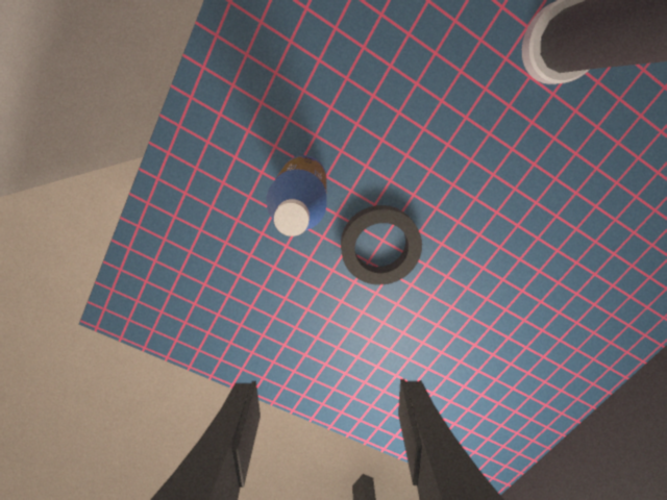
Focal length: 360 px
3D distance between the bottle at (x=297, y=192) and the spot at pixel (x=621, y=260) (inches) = 21
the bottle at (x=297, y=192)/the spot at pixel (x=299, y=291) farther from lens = spot at pixel (x=299, y=291)
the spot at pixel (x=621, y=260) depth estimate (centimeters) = 55
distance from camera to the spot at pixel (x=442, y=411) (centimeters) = 65
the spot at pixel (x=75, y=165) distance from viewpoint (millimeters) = 936
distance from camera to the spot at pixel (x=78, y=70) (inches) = 30
